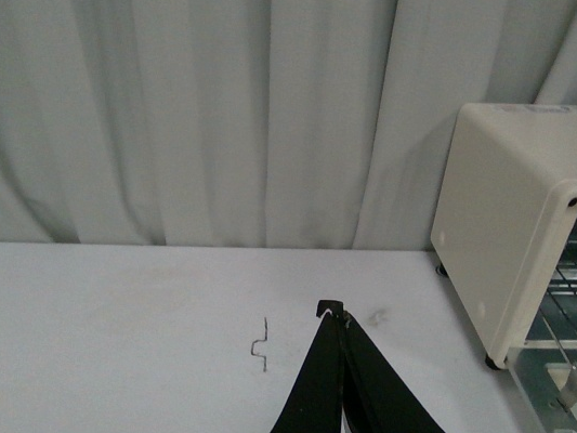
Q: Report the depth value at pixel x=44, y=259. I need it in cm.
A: Its depth is about 53.4 centimetres.
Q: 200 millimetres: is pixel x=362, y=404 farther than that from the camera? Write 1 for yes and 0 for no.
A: 0
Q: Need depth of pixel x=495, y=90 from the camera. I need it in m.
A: Depth: 0.464 metres.
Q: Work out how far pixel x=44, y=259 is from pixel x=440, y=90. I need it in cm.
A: Roughly 50.3 centimetres in a straight line.
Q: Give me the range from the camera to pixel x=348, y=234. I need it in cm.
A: Somewhere near 55.5 centimetres.
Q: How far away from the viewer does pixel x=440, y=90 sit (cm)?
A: Depth: 44.9 centimetres.
